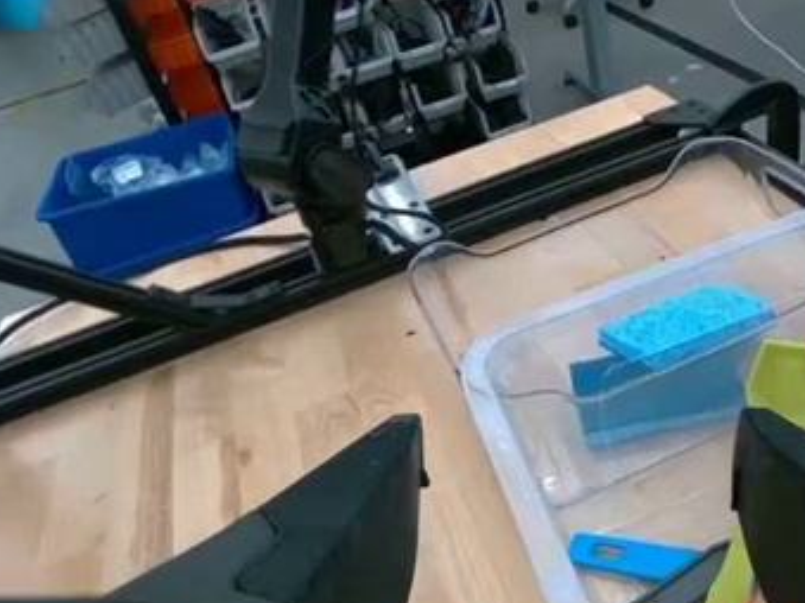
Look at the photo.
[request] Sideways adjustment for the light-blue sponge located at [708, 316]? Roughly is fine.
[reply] Probably 10 cm to the right.
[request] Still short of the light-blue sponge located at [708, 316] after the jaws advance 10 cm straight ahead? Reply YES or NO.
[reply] YES
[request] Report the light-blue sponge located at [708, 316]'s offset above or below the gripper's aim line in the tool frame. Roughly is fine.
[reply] Shift 9 cm down.
